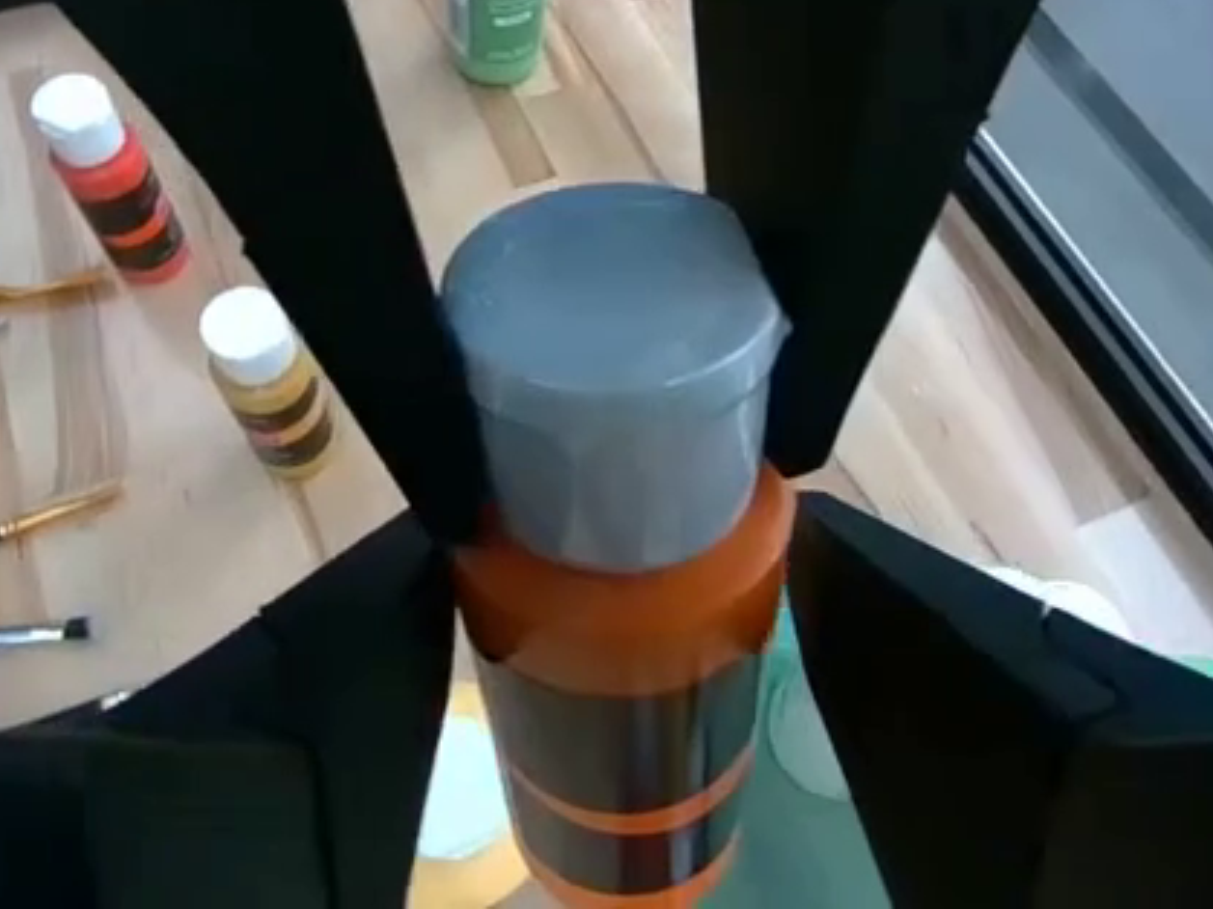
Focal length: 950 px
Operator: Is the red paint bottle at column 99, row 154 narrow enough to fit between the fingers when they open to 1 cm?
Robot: No.
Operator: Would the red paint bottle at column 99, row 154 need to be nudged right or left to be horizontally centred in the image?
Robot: Right.
